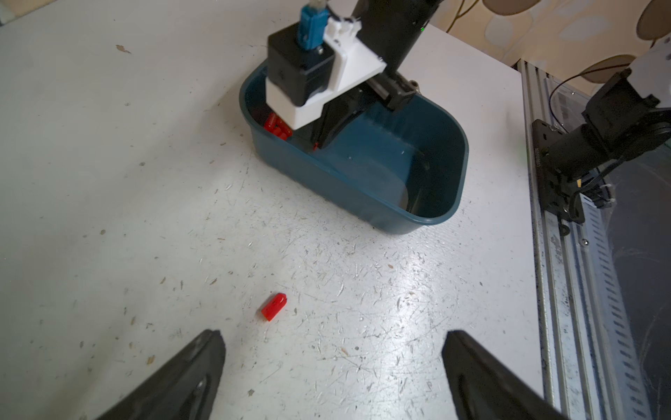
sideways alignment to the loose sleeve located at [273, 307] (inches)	left 2.1
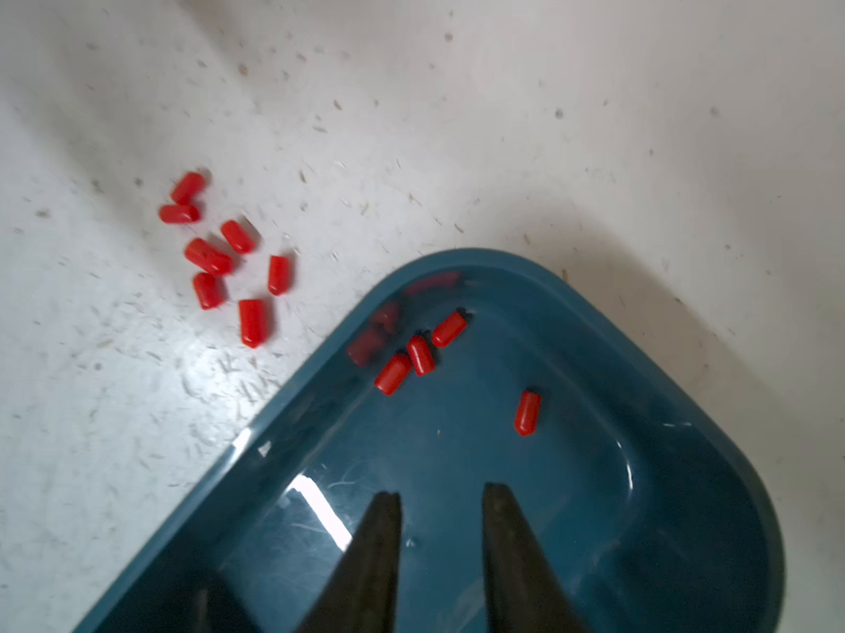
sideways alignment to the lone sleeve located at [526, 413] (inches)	right 1.8
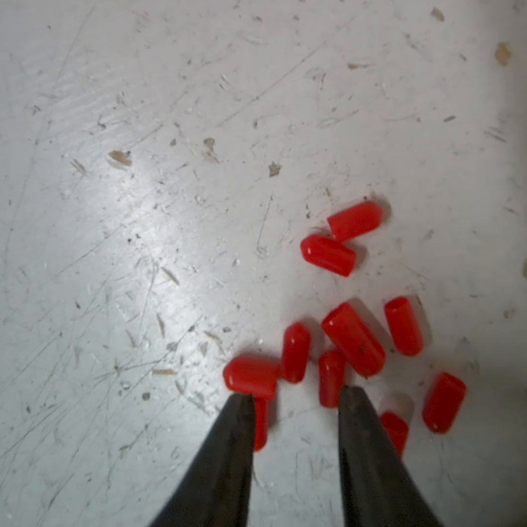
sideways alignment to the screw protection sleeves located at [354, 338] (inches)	right 0.9
